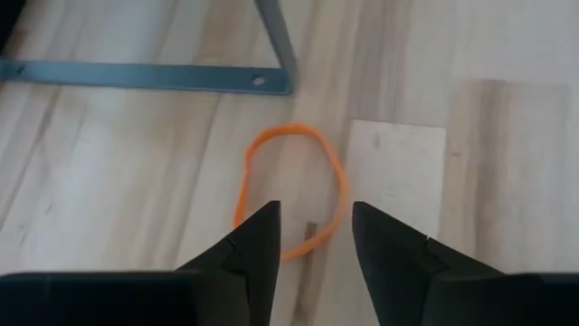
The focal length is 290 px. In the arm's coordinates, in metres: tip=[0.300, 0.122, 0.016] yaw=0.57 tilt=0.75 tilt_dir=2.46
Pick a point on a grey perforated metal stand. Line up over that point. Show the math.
Grey perforated metal stand: pixel (213, 78)
Spot straight below the gripper: (328, 225)
Gap right in the image ≈ -0.059 m
Gap up in the image ≈ 0.080 m
Image right, in the arm's axes = (cos(yaw), sin(yaw)) = (cos(0.57), sin(0.57)) = (0.842, 0.540)
Image up, in the arm's axes = (-sin(yaw), cos(yaw)) = (-0.540, 0.842)
Move = gap right × image right + gap up × image up = -0.059 × (0.842, 0.540) + 0.080 × (-0.540, 0.842) = (-0.093, 0.036) m
New position = tip + move = (0.300, 0.122) + (-0.093, 0.036) = (0.207, 0.158) m
Length of the move = √((-0.093)² + 0.036²) = 0.100 m
Lined up before the move (within 0.02 m)? 0.100 ≥ 0.02, so no
